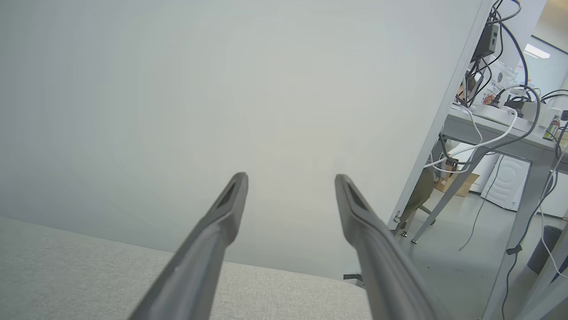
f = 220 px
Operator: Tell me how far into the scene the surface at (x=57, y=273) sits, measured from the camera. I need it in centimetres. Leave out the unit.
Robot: 28.0
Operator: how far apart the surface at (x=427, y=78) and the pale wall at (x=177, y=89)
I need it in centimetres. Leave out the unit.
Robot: 58.6
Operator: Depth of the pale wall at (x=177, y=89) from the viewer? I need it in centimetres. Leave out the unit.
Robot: 49.8
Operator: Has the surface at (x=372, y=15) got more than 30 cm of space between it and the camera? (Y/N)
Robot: Y
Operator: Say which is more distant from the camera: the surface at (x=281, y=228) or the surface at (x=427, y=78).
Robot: surface at (x=281, y=228)
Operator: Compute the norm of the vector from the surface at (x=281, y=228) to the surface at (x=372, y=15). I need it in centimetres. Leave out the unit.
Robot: 56.3
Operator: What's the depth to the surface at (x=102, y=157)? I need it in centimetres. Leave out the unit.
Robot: 53.6
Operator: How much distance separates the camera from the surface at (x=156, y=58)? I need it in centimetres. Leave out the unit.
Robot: 47.8
